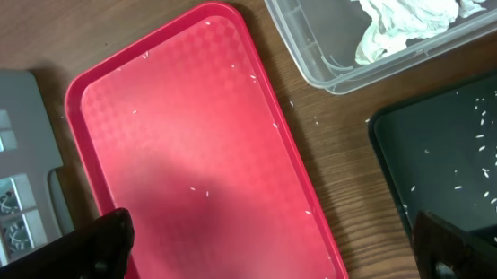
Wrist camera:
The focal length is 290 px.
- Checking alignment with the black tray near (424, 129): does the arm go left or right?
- Right
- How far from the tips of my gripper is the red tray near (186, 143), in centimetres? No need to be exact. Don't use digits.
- Thirty-two centimetres
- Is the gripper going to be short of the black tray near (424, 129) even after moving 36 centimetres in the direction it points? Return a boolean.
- False
